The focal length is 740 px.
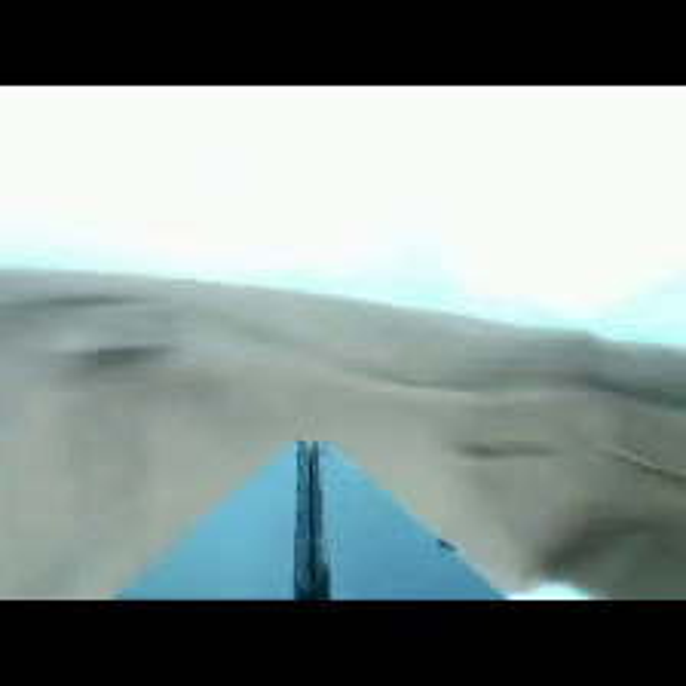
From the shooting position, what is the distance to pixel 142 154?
1.037ft

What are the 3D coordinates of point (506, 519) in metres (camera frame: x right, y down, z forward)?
(0.116, 0.101, 0.454)

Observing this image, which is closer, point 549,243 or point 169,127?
point 169,127

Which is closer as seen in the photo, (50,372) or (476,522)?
(50,372)

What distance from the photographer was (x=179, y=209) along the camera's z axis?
1.080 ft

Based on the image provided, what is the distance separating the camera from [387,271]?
39.0 centimetres

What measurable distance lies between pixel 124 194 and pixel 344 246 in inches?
4.49

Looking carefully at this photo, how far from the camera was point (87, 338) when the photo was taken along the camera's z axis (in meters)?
0.322

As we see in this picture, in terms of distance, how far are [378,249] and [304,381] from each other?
7.9 centimetres

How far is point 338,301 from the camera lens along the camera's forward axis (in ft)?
1.242

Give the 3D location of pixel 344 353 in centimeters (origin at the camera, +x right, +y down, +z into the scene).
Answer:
(1.3, -0.1, 38.6)

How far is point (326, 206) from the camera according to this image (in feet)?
1.200

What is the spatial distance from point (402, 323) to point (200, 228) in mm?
125

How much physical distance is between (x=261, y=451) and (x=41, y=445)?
4.15 inches

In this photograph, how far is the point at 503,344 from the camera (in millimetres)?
437

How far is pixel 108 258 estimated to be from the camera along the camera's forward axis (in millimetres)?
319

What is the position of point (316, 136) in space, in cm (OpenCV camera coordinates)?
(-0.1, -10.6, 35.6)

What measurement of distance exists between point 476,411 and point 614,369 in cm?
11.6

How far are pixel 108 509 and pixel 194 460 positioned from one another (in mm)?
45

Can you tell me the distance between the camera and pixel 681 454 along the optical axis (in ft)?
1.729

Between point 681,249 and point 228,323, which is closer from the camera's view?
point 228,323
